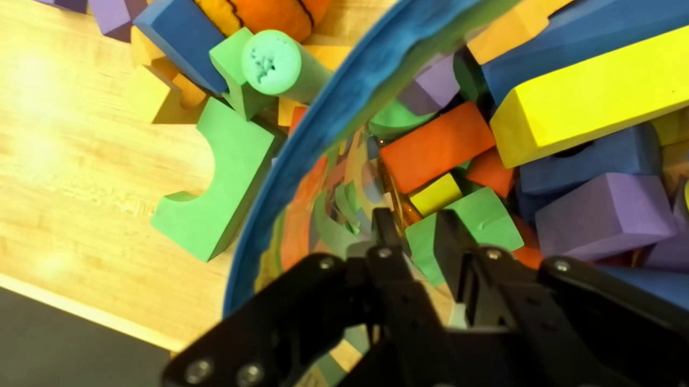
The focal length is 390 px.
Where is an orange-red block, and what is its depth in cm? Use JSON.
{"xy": [453, 138], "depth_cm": 28.0}
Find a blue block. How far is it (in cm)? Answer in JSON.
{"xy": [623, 152], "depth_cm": 24.3}
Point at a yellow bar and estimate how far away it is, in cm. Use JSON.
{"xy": [623, 87], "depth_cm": 20.2}
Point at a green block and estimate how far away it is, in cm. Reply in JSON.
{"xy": [197, 219], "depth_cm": 39.7}
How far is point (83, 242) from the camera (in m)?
0.478
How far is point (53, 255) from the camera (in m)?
0.491
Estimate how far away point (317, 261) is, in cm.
11.8
